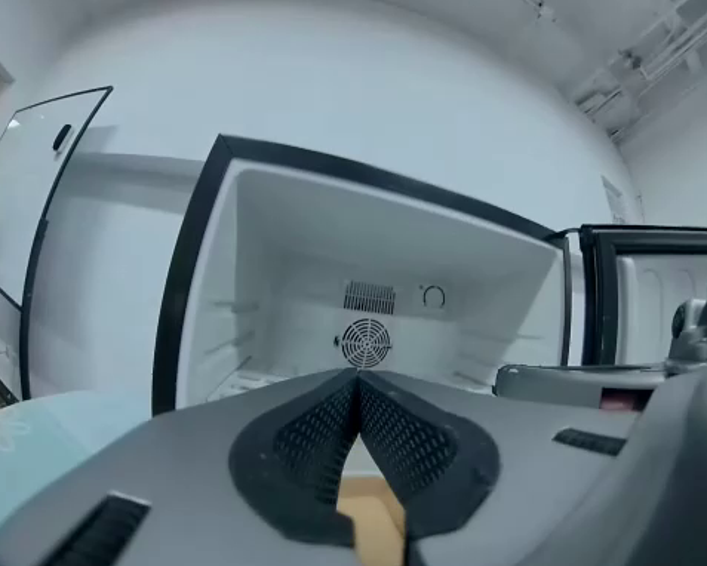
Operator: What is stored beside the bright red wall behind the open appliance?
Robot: The wall is white, not red.
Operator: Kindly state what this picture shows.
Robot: The picture shows a robotic or hand-held gripper in front of an open, white-lined appliance that resembles a small refrigerator.
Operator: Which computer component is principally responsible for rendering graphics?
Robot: The graphics processing unit (GPU).
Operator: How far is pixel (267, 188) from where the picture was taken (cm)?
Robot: 16.7 cm
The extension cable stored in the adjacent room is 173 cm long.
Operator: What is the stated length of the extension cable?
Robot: 173 cm
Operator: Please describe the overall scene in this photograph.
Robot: A wide-angle view looks past a grey gripper with dark, textured fingers toward an open, white-lined compartment resembling a small refrigerator. Its door is swung open to the right, and a plain pale wall rises behind it. A dark-framed panel stands at the left, and pipes or beams are visible near the ceiling at the upper right.
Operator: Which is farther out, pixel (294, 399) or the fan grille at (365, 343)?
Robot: the fan grille at (365, 343)
